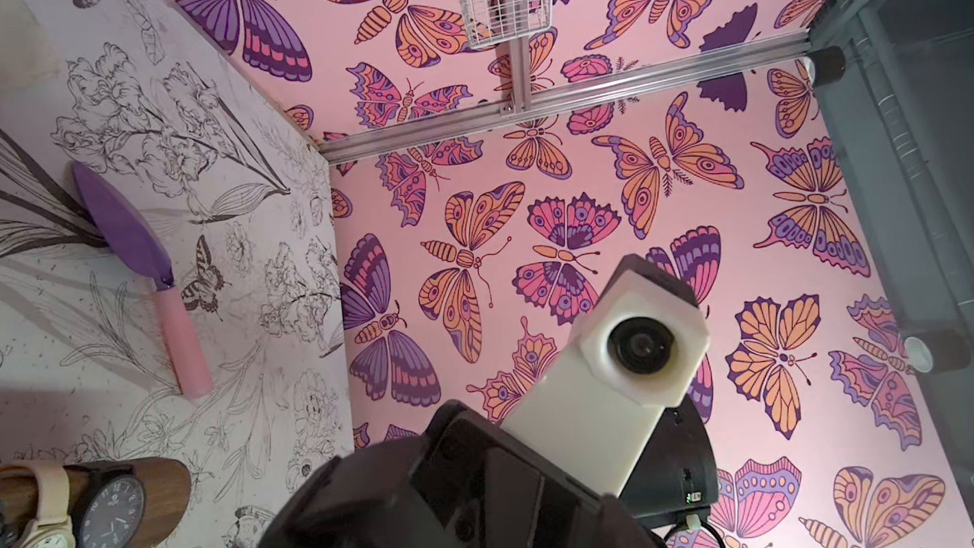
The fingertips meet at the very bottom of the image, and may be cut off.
* **the stand at <164, 496> left/right of gripper:** left
* **the stand at <164, 496> along-axis offset from the gripper tips:** 14 cm
